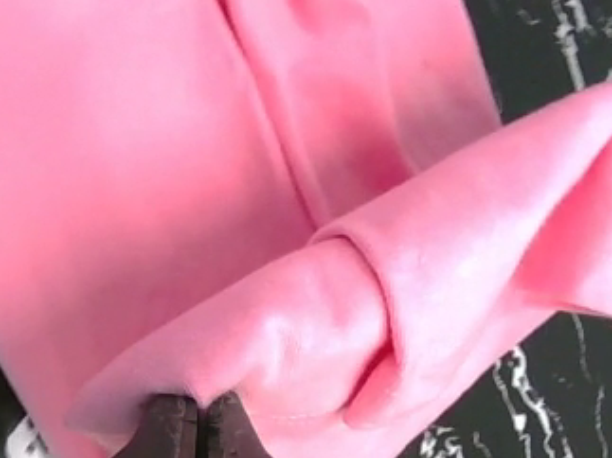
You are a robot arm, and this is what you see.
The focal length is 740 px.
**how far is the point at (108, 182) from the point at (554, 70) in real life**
22.8 cm

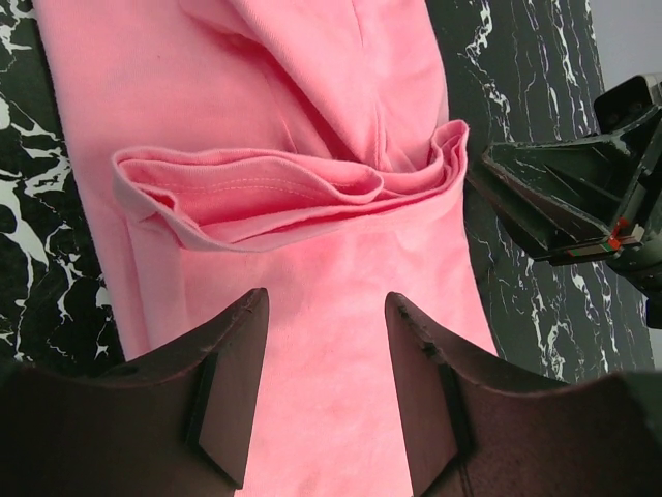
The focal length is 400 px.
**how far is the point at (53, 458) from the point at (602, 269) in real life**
53.4 cm

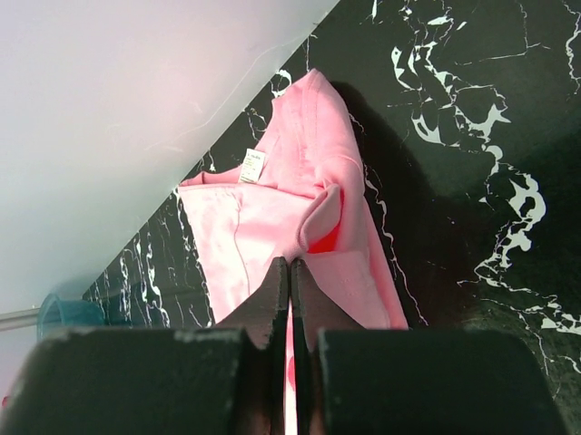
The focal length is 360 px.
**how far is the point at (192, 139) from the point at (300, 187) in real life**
16.1 cm

